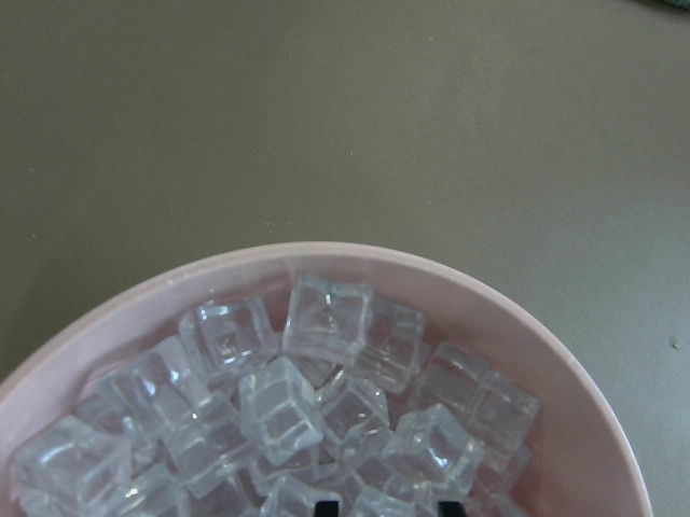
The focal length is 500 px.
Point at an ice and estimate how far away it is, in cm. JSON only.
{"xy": [327, 323], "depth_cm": 15.9}
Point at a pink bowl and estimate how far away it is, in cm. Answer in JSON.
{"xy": [583, 473], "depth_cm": 16.3}
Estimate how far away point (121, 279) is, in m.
0.21
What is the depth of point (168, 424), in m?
0.15
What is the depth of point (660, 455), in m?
0.27
